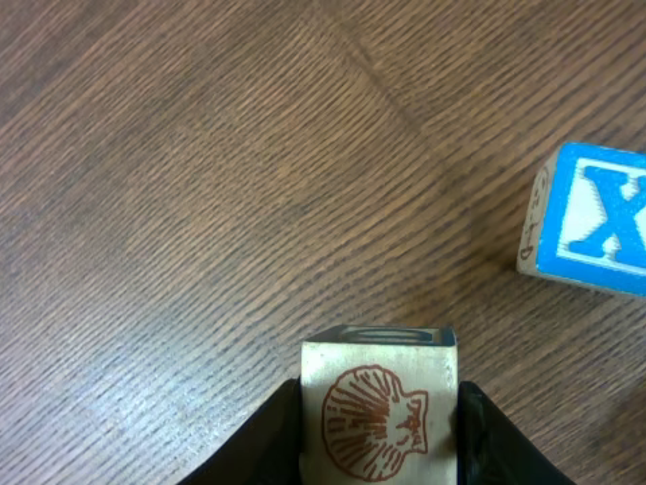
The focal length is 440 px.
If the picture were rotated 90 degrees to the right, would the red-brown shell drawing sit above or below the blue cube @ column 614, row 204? above
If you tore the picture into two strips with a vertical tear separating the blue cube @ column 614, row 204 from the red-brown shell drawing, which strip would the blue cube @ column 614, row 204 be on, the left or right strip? right
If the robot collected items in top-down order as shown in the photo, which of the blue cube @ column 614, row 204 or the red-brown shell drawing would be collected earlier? the blue cube
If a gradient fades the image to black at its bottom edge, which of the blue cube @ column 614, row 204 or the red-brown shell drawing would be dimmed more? the red-brown shell drawing
